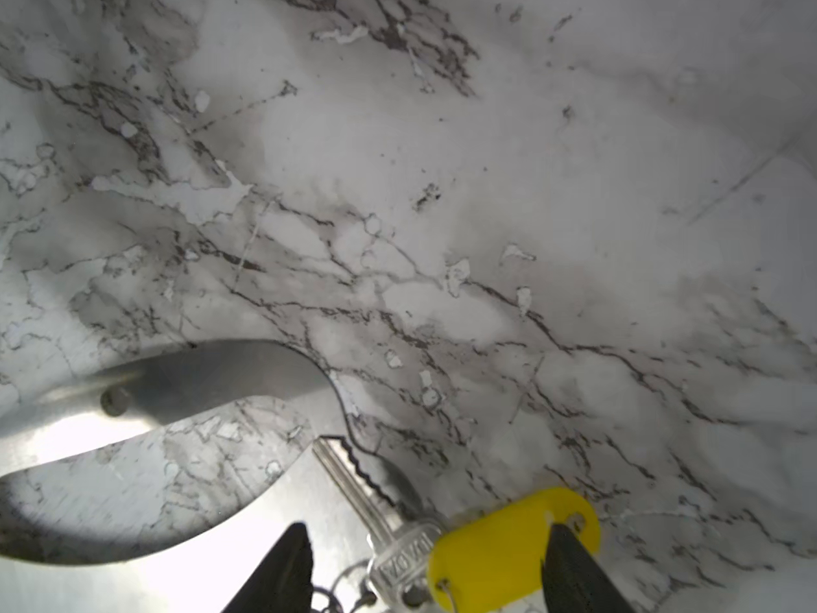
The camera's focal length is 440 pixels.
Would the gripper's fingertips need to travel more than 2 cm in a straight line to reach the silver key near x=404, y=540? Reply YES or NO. YES
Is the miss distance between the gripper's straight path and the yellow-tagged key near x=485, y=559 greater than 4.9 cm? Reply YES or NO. NO
